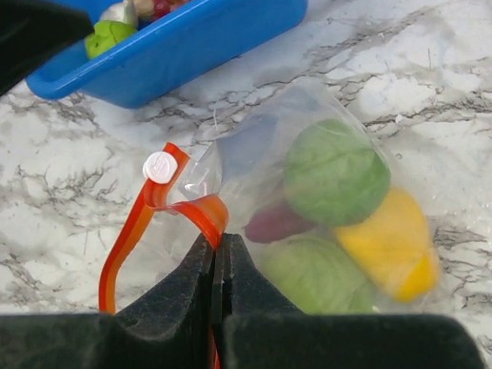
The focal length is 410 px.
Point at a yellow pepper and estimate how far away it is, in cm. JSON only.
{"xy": [385, 242], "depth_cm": 29.2}
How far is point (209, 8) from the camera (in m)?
0.344
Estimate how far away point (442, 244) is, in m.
0.354
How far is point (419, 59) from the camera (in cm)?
39.2
